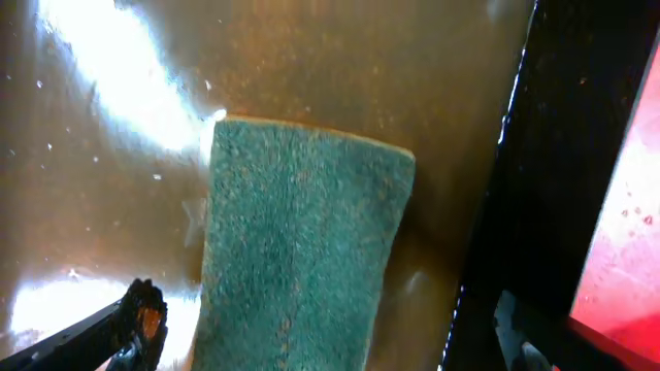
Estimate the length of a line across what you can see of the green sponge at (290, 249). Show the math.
Actual size ≈ 4.9 cm
Edges: (206, 242), (387, 259)
Size in pixels = √((387 − 206)² + (259 − 242)²) = 182 px
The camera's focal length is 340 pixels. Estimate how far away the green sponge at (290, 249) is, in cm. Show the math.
Distance from the camera = focal length × actual size ÷ size in pixels = 340 × 4.9 ÷ 182 = 9.2 cm
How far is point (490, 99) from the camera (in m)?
0.115
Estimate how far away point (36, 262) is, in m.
0.114
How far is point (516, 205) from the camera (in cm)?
10.4
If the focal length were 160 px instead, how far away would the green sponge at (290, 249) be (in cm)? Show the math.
Distance from the camera = focal length × actual size ÷ size in pixels = 160 × 4.9 ÷ 182 = 4.3 cm
